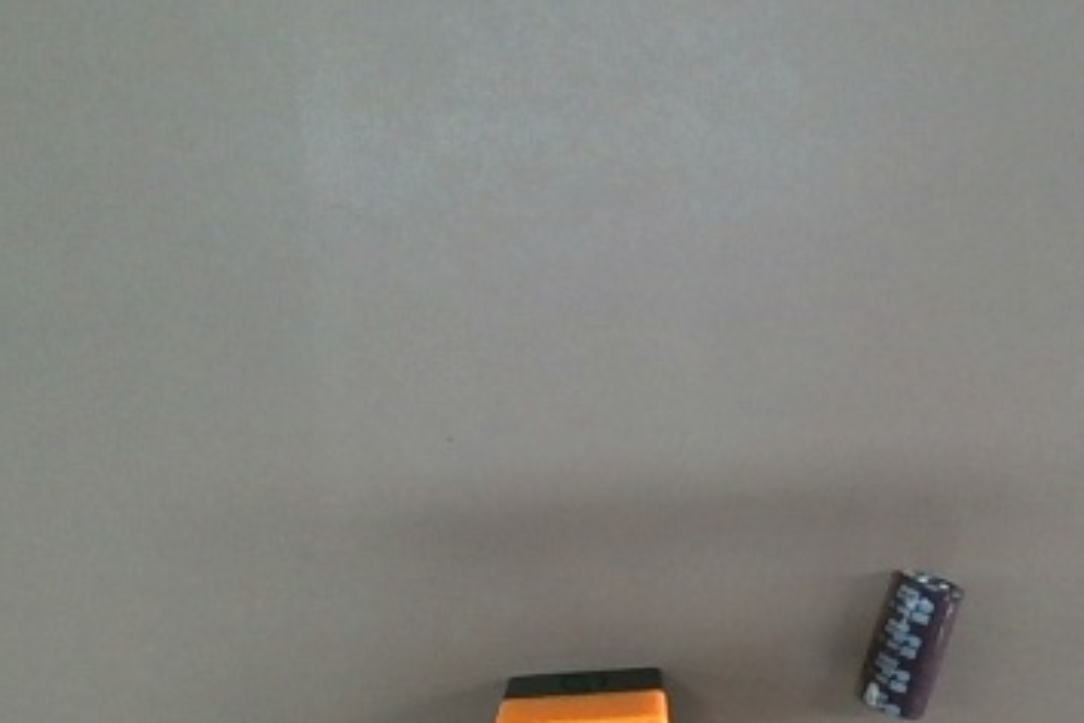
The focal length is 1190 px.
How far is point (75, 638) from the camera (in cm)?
52.7
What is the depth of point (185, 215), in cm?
49.6
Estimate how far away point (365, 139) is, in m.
0.495
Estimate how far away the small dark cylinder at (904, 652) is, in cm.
53.8
